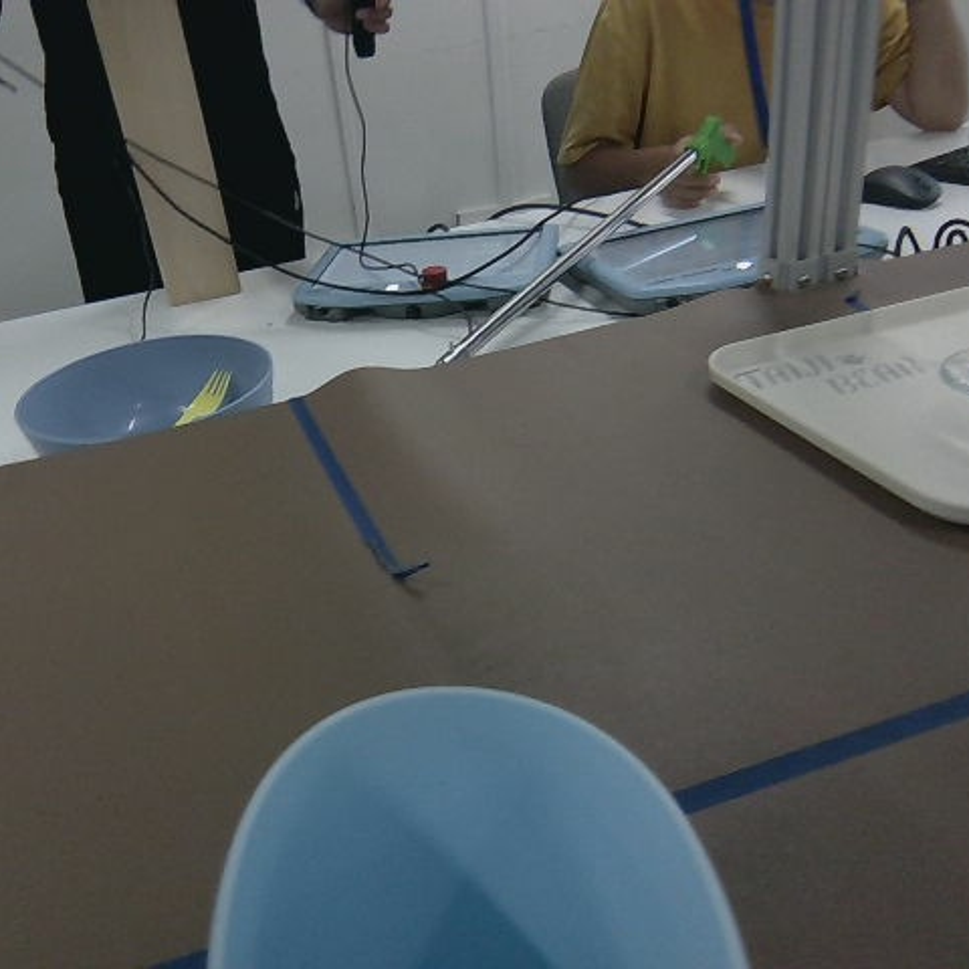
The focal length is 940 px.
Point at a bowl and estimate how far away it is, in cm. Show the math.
Position in the image: (128, 392)
Edges: (17, 417), (269, 357)
Size in pixels = sqrt((269 - 17)^2 + (417 - 357)^2) = 259 px
Real size ≈ 19.5 cm
Distance from the camera = focal length * real size / size in pixels = 940 * 19.5 / 259 = 70.8 cm
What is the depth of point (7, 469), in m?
0.598
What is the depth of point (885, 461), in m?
0.480
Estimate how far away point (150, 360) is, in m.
0.794
